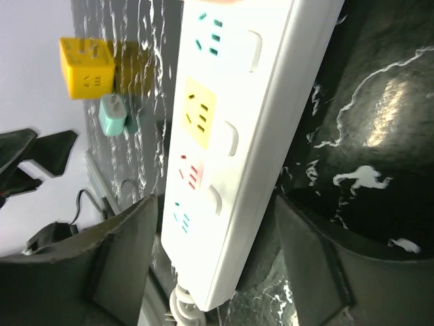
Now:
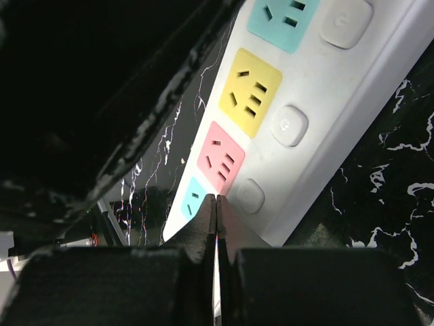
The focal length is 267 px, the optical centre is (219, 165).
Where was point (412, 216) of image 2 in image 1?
[340, 204]
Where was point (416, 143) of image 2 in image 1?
[332, 140]
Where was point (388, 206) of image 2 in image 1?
[323, 196]
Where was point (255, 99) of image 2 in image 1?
[202, 117]
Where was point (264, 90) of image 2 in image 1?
[206, 109]
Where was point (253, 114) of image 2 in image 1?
[203, 130]
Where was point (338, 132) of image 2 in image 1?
[259, 141]
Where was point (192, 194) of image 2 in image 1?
[175, 203]
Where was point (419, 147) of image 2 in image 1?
[335, 143]
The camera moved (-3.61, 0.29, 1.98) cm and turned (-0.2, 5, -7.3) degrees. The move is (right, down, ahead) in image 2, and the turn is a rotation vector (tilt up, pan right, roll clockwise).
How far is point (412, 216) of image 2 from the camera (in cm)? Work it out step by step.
In image 1: (340, 204)
Lens distortion: small
With the camera's turn undone = (340, 204) rotated by (0.2, -5, 7.3) degrees = (307, 215)
Shift in x = 307 - 412 = -105 px
Pixels from centre = 307 - 219 = 88 px
Depth = (focal length * move right - pixels from centre * move ahead) / shift = (267 * (-3.61) - 88 * 1.98) / (-105) = (-963.87 - 174.24) / (-105) = -1138.11 / (-105) = 10.8 cm
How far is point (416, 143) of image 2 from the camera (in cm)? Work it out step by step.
In image 1: (332, 140)
Lens distortion: small
With the camera's turn undone = (332, 140) rotated by (0.2, -5, 7.3) degrees = (308, 153)
Shift in x = 308 - 416 = -108 px
Pixels from centre = 308 - 219 = 89 px
Depth = (focal length * move right - pixels from centre * move ahead) / shift = (267 * (-3.61) - 89 * 1.98) / (-108) = (-963.87 - 176.22) / (-108) = -1140.09 / (-108) = 10.6 cm
